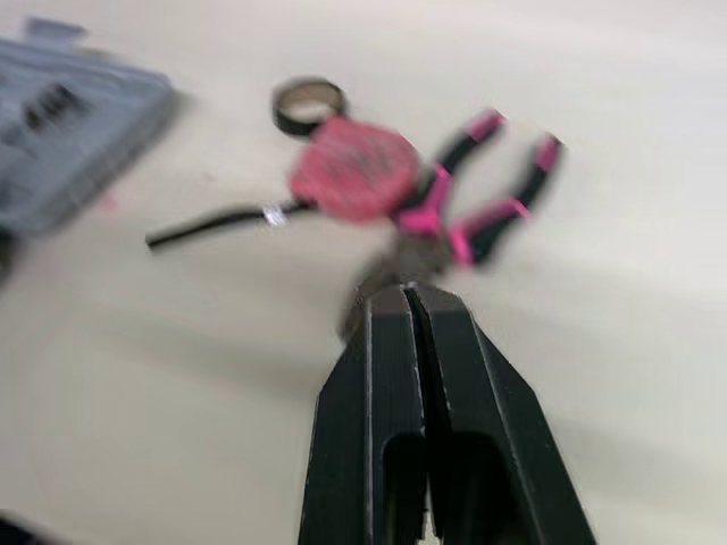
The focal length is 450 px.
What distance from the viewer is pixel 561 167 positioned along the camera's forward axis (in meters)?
0.225

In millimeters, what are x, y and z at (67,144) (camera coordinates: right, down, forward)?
(-159, -69, 241)

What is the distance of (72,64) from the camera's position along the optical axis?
27.5 centimetres

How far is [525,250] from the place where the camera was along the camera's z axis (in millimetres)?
193

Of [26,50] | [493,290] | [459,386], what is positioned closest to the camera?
[459,386]

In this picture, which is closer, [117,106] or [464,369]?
[464,369]

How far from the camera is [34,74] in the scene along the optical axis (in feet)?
0.908

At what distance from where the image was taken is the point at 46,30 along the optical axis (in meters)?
0.340

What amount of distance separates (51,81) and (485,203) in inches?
10.64

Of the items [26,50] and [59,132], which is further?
[26,50]

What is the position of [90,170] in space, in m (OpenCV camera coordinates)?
(-0.135, -0.050, 0.222)

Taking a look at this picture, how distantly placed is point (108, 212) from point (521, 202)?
0.658ft

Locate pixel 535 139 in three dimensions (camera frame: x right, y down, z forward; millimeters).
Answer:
(96, -72, 239)

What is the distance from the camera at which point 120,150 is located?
0.236 meters

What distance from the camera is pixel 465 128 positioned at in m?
0.250

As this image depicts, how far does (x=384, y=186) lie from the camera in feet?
0.698

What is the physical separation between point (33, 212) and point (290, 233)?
11.4 cm

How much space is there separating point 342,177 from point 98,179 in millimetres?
126

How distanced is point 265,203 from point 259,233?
0.065ft

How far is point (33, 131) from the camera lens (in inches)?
9.70

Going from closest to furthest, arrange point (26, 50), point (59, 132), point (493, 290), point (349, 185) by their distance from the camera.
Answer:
point (493, 290), point (349, 185), point (59, 132), point (26, 50)

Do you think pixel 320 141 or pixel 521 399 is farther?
pixel 320 141

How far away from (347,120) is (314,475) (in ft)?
0.718
